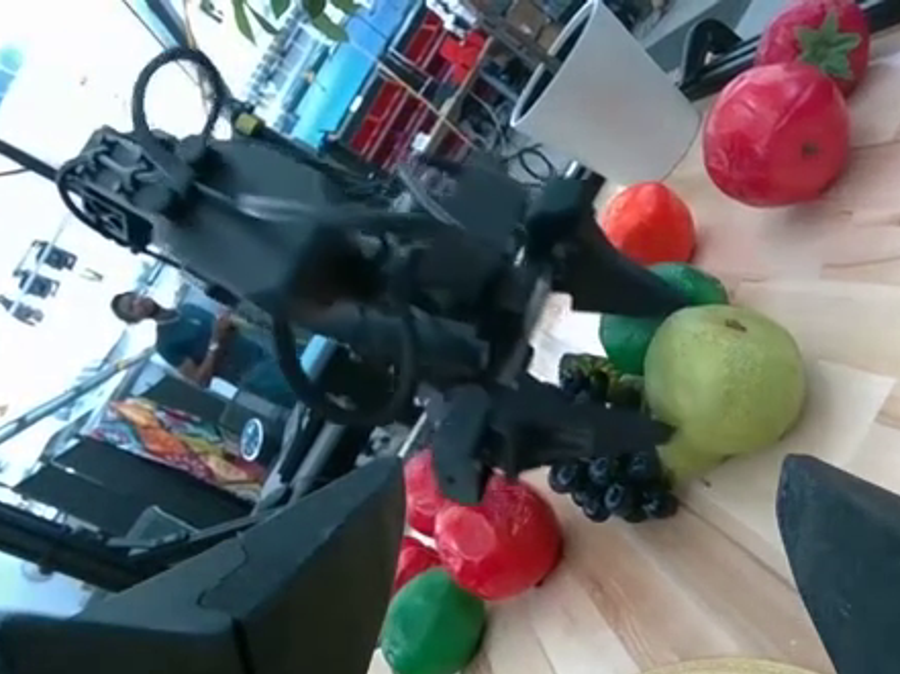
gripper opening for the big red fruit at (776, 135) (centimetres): 7.9
